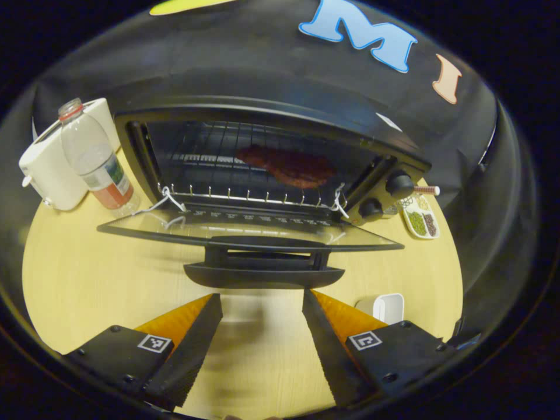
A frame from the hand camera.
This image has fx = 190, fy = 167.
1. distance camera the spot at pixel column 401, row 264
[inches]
Approximately 11.5 inches
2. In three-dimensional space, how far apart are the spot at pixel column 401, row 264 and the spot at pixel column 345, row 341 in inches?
Approximately 12.2 inches
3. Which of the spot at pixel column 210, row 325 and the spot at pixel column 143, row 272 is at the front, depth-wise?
The spot at pixel column 210, row 325
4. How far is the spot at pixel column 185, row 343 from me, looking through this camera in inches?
Approximately 2.4 inches
